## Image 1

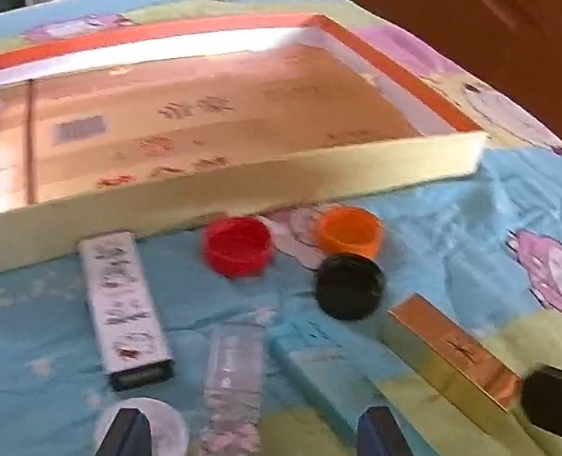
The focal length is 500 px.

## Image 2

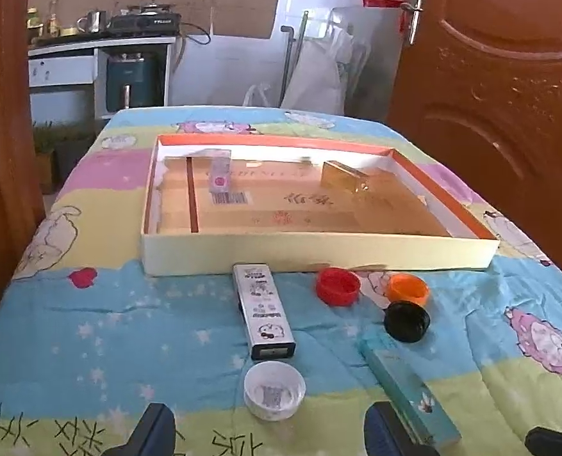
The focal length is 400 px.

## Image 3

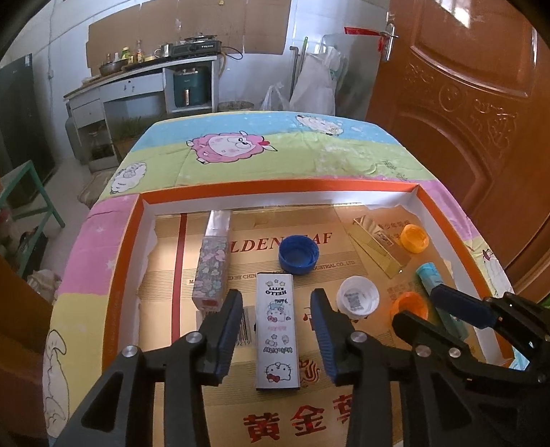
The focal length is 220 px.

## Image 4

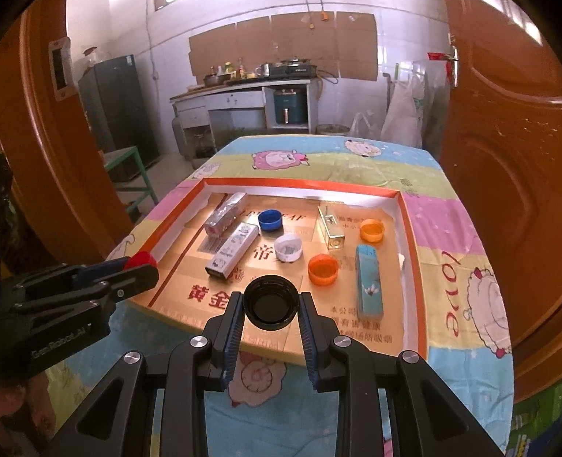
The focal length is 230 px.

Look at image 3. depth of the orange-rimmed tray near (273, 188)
Approximately 19.7 cm.
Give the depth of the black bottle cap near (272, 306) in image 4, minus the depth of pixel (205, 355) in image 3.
4.8 cm.
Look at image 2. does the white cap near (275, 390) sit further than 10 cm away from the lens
Yes.
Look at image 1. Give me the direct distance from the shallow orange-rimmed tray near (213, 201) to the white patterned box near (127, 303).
Approximately 6.9 cm.
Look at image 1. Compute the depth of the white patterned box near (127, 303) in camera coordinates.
Approximately 19.1 cm.
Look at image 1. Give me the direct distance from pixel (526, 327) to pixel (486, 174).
Approximately 12.6 cm.
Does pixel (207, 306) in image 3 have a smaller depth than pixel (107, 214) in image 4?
Yes.
